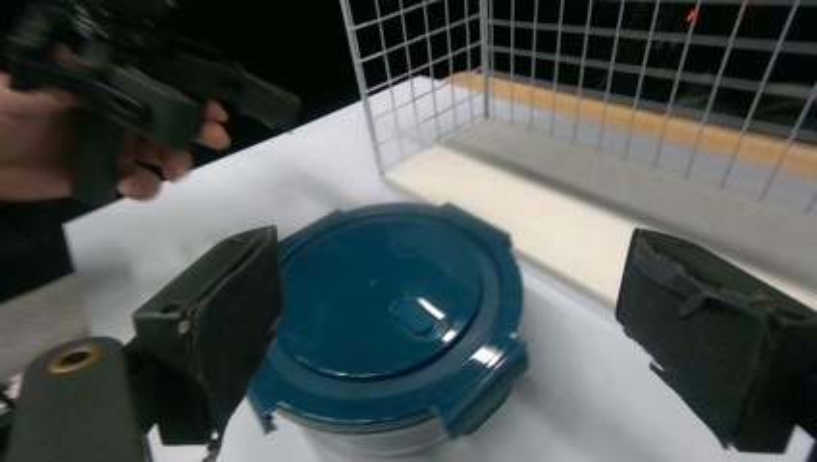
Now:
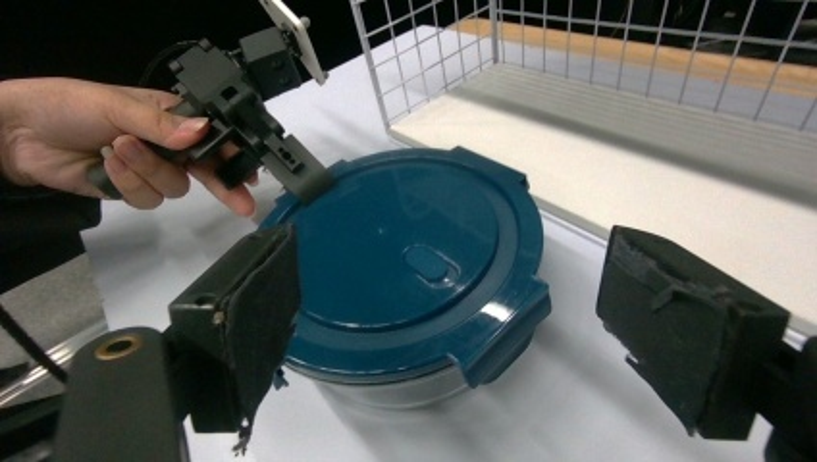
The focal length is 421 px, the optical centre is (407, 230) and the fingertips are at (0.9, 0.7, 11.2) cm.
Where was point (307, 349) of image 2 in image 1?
[296, 395]
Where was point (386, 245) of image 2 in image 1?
[376, 297]
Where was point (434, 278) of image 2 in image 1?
[421, 331]
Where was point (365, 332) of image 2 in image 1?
[352, 381]
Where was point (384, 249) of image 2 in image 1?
[373, 300]
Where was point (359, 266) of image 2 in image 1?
[349, 316]
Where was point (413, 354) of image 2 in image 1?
[397, 404]
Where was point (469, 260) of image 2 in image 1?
[455, 314]
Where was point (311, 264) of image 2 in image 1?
[302, 311]
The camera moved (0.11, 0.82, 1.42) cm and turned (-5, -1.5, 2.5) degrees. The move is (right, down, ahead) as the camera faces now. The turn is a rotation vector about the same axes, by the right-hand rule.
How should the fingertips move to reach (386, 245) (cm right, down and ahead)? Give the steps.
Same point in image 1: (376, 297)
Lens distortion: small
Corrected for the turn = (376, 297) rotated by (5, 1.5, -2.5) degrees = (389, 261)
Disparity in y = 261 - 245 = 16 px
Pixels from centre = 261 - 230 = 31 px
Depth = (focal length * move down - pixels from centre * move ahead) / disparity = (421 * 0.82 - 31 * 1.42) / 16 = (345.22 - 44.02) / 16 = 301.2 / 16 = 18.8 cm
Right of the camera = (x - centre x) * depth / focal length = (386 - 407) * 18.8 / 421 = -0.9 cm
Down from the camera = (y - centre y) * depth / focal length = (245 - 230) * 18.8 / 421 = 0.7 cm
Offset = (right, down, depth) - fingertips = (-0.9, 0.7, 18.8) - (0.9, 0.7, 11.2) = (-1.8, 0.0, 7.6) cm
Between the fingers? no
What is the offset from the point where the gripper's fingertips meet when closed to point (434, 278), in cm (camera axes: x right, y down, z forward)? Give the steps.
Same point in image 1: (421, 331)
Lens distortion: small, but the point shifts too little to triangulate reliably
Depth: about 17.5 cm
Right of the camera = (x - centre x) * depth / focal length = (434 - 407) * 17.5 / 421 = 1.1 cm
Down from the camera = (y - centre y) * depth / focal length = (278 - 230) * 17.5 / 421 = 2.0 cm
Offset = (right, down, depth) - fingertips = (1.1, 2.0, 17.5) - (0.9, 0.7, 11.2) = (0.2, 1.3, 6.3) cm
Between the fingers? no
